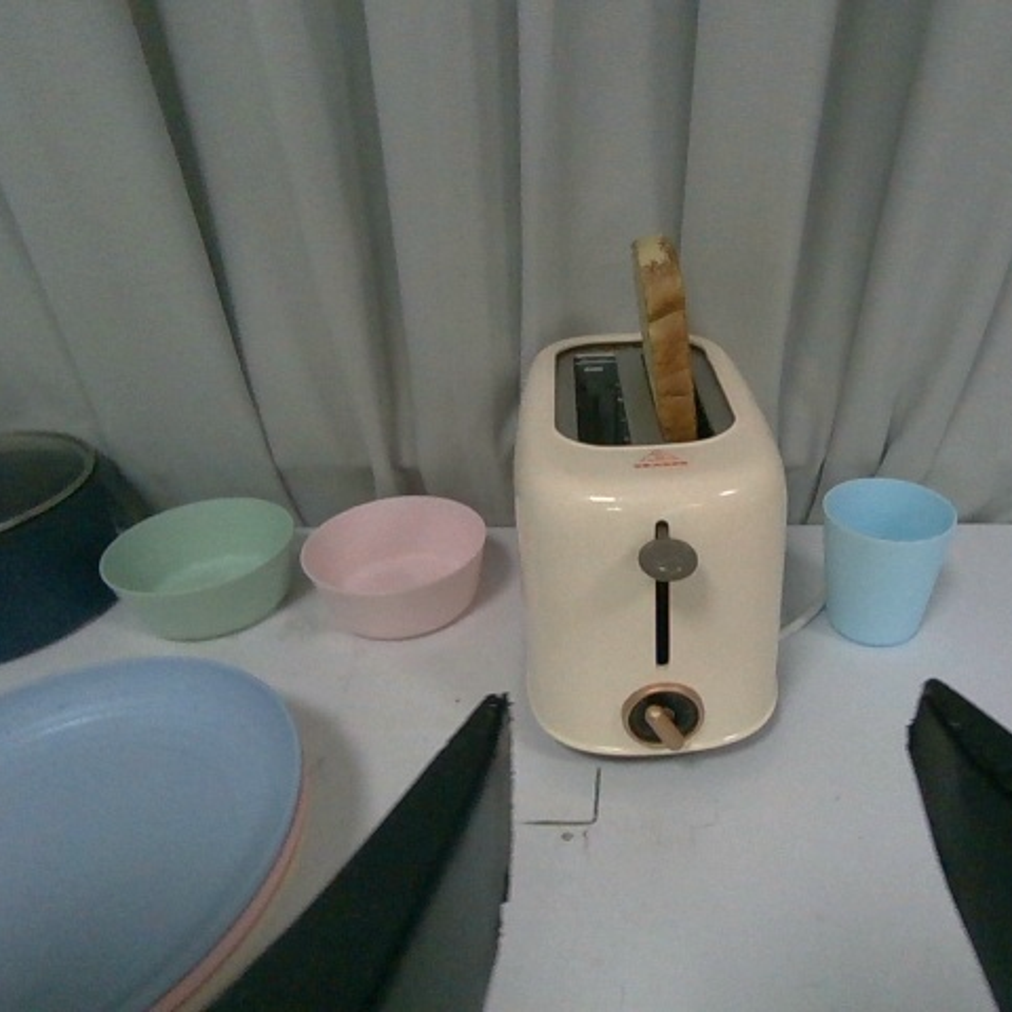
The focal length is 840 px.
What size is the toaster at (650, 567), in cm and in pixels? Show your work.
Physical size: about 18.8 cm
Edge pixels: (650, 393), (650, 755)
Size in pixels = 755 - 393 = 362 px
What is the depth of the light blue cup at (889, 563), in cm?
50.9
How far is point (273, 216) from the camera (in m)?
0.509
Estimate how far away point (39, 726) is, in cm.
43.4
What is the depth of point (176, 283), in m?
0.518
